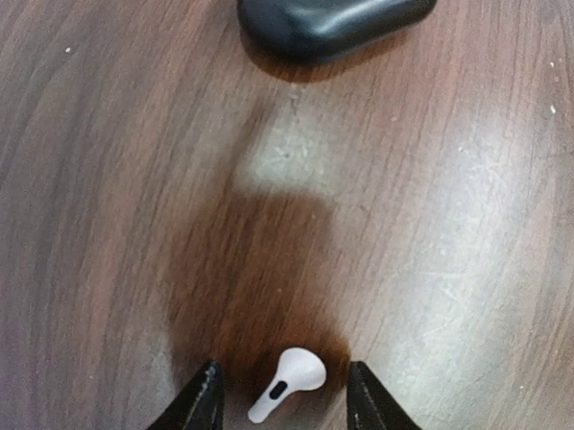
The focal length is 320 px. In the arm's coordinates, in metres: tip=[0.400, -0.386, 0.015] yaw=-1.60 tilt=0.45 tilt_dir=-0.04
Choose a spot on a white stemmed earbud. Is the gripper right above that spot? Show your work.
White stemmed earbud: at (302, 371)
Spot straight below the gripper: (285, 376)
Offset right in the picture ~ 0.005 m
Offset up in the picture ~ 0.005 m
Picture right, in the arm's axes = (cos(yaw), sin(yaw)) = (cos(-1.60), sin(-1.60)) = (-0.029, -1.000)
Picture up, in the arm's axes = (-sin(yaw), cos(yaw)) = (1.000, -0.029)
Move = offset right * picture right + offset up * picture up = 0.005 * (-0.029, -1.000) + 0.005 * (1.000, -0.029) = (0.005, -0.005) m
New position = tip + move = (0.400, -0.386) + (0.005, -0.005) = (0.405, -0.391) m
Distance to move = sqrt(0.005**2 + (-0.005)**2) = 0.007 m
Lined up (within 0.02 m)? 0.007 < 0.02, so yes
